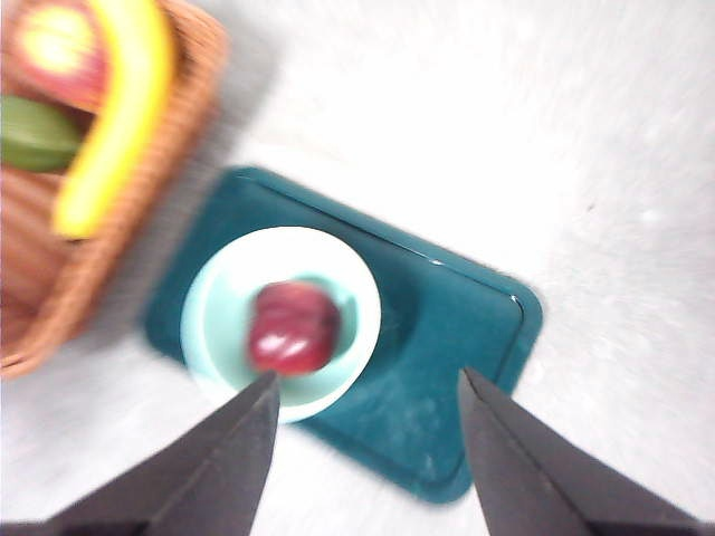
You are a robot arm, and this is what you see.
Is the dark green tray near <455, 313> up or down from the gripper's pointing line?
down
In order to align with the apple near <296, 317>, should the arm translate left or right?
left
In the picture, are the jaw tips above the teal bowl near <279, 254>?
no
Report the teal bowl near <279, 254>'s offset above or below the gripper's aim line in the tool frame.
0.044 m down
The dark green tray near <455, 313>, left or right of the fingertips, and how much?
0.062 m to the right
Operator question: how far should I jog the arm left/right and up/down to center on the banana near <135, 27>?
0.161 m to the left, 0.100 m up
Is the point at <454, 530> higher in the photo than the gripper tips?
no
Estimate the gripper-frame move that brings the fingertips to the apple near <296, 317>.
0.044 m to the left, 0.072 m down, 0.178 m forward
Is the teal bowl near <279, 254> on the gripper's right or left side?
left
